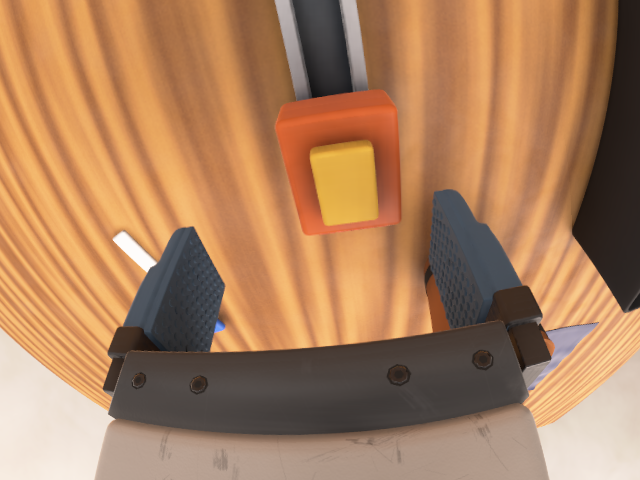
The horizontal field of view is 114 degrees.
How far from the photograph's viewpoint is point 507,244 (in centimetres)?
22.8

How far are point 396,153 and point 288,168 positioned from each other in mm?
41

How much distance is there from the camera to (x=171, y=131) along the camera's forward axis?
0.168 metres

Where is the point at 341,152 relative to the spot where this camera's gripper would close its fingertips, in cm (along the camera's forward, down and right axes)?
(-2.7, -3.1, 0.9)

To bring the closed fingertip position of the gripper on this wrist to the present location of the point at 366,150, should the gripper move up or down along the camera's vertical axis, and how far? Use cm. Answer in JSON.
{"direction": "up", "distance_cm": 3.2}

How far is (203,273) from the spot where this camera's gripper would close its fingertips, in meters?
0.049

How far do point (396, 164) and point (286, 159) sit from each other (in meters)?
0.041

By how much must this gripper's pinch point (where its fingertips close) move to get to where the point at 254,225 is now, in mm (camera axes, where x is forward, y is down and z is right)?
(84, -12, -43)

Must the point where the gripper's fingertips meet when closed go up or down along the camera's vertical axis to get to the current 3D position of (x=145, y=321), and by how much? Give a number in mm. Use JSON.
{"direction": "down", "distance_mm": 24}

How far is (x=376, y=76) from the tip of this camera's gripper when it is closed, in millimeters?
94

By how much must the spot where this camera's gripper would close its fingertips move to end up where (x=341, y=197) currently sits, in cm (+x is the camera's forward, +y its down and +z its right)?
(-1.5, -1.7, 0.9)

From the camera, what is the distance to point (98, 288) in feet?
0.873

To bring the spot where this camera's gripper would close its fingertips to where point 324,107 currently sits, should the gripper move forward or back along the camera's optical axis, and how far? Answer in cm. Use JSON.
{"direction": "back", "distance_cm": 2.2}

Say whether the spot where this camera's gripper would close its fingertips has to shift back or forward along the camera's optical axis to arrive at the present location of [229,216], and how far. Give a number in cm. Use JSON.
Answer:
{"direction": "forward", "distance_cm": 7.9}

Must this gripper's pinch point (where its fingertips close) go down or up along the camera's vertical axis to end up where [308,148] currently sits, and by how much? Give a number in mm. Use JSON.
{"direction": "up", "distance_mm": 34}

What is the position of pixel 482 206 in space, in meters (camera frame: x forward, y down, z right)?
(0.204, -0.023, 0.114)

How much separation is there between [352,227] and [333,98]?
5.4cm

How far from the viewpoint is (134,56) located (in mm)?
135

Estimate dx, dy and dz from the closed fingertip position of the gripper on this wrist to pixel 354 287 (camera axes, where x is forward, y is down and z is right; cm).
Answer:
(12.7, 3.7, 3.0)

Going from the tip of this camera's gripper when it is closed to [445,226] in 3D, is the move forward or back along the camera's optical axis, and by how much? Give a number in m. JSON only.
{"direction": "back", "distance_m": 0.027}
